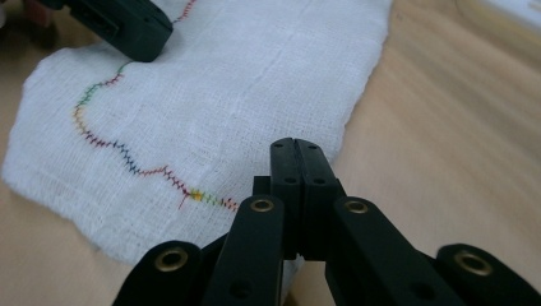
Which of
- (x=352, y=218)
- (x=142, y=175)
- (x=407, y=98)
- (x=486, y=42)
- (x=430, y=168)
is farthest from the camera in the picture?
(x=486, y=42)

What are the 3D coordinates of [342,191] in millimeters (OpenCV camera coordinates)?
(21, 11, 79)

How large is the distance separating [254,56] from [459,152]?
109 millimetres

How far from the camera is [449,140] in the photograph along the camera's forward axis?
127 millimetres

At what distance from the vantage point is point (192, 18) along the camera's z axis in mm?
163

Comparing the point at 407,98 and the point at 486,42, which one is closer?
the point at 407,98

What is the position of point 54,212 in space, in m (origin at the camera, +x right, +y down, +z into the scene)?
(-0.087, 0.024, 0.111)

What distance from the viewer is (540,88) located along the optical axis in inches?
5.59

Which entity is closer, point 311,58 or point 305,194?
point 305,194

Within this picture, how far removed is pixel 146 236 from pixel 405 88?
0.450 ft

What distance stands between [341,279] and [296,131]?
0.191 feet

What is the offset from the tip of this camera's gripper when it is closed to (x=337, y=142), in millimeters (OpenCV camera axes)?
(21, -11, 12)

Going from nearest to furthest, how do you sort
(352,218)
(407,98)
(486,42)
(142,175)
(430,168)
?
(352,218) < (142,175) < (430,168) < (407,98) < (486,42)

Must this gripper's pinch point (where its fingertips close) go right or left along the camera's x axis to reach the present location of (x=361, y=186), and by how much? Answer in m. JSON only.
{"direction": "right", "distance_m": 0.030}

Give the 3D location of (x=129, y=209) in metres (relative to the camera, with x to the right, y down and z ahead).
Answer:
(-0.047, 0.019, 0.092)

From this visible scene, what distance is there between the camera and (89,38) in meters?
0.170

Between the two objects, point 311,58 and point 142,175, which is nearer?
point 142,175

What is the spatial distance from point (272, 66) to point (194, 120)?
54mm

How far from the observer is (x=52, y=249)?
106 millimetres

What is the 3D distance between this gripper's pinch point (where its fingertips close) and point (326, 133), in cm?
2.5

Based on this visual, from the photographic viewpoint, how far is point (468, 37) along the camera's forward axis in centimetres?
16.3

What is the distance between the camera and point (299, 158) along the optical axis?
0.086 m

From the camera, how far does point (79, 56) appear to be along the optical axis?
138 millimetres

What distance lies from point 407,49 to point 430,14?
4.0 cm

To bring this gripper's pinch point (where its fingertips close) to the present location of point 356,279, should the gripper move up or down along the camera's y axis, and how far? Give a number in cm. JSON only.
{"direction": "down", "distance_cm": 2.1}

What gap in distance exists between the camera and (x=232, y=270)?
0.049 m

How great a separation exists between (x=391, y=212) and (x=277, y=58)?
0.306 feet
